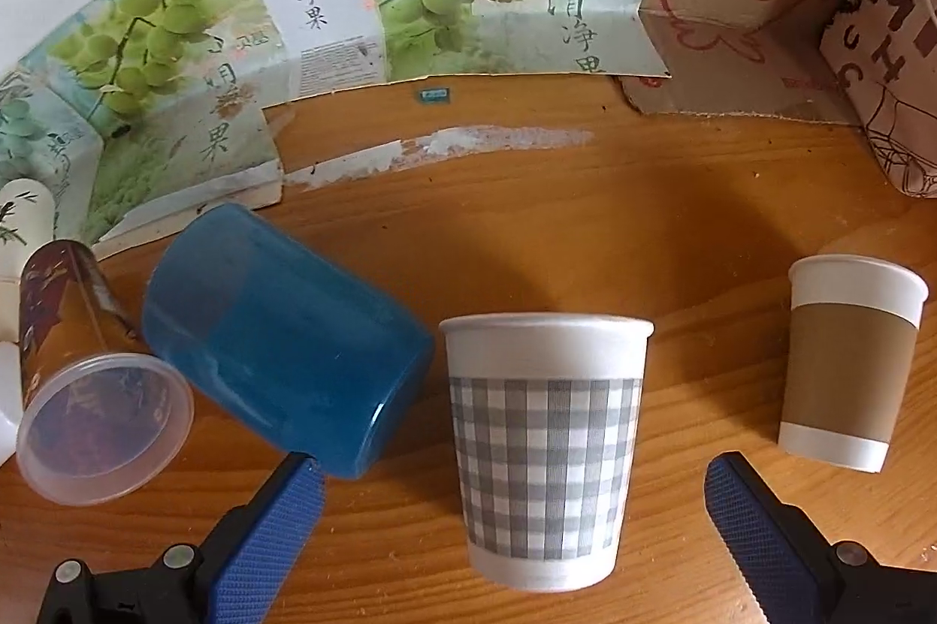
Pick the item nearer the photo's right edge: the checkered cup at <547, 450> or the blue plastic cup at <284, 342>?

the checkered cup

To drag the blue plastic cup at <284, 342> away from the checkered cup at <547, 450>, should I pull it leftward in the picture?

yes

